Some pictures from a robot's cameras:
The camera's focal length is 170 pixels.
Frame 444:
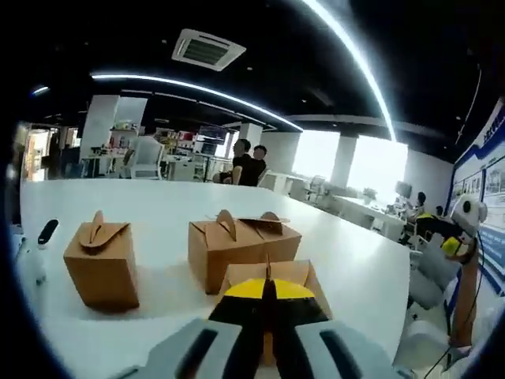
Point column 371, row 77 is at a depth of 1.4 m.
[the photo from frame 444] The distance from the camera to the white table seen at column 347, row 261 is 0.4 m.
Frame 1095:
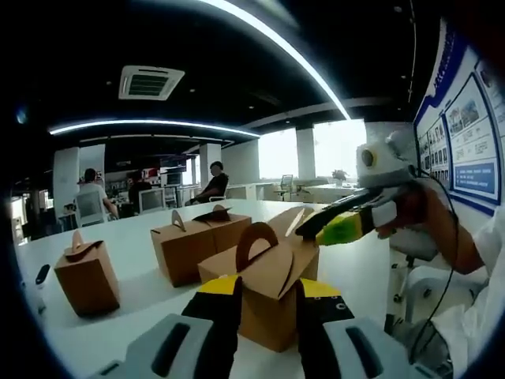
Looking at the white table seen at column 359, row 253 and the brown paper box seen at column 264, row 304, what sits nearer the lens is the brown paper box.
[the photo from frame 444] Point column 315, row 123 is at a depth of 4.7 m.
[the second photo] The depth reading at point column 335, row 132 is 4.1 m.
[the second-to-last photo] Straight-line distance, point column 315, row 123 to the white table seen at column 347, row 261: 5.3 m.
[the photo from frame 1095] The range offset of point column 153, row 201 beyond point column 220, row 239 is 1.8 m.
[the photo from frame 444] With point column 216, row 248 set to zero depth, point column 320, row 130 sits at 4.6 m.
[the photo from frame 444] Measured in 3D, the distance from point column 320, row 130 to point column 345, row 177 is 1.7 m.
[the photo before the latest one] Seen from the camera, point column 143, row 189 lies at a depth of 0.6 m.
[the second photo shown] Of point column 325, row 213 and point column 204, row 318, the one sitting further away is point column 325, row 213.
